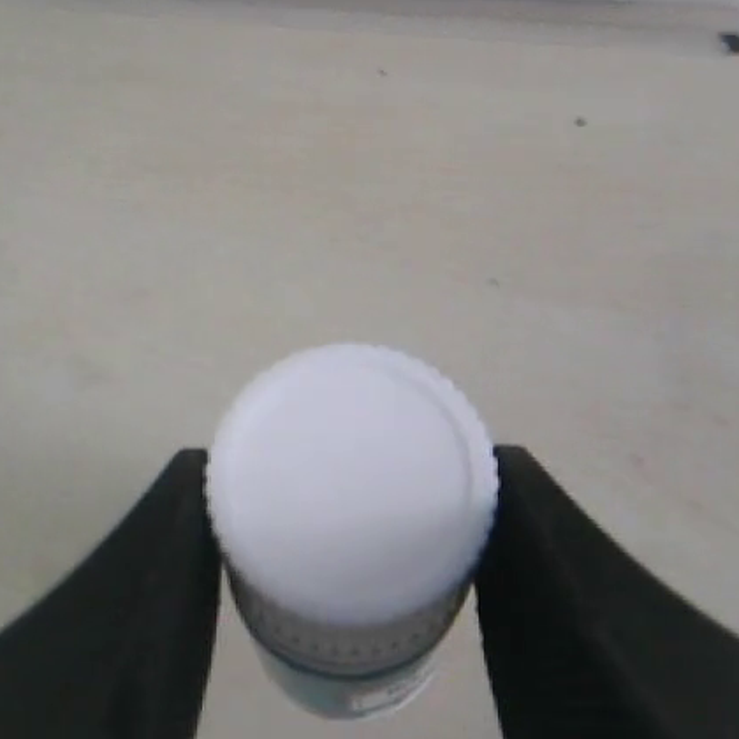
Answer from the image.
* **grip width for the bottle:** 0.032 m
